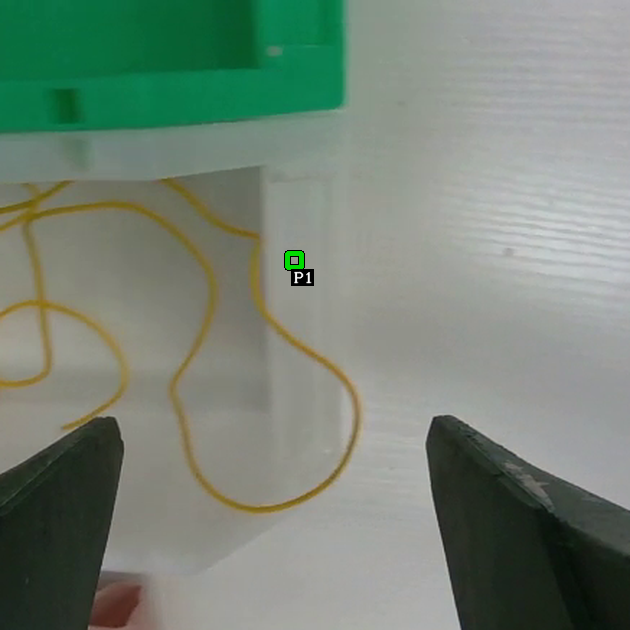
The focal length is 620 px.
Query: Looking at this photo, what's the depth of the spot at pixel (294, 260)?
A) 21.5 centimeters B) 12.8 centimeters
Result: A)
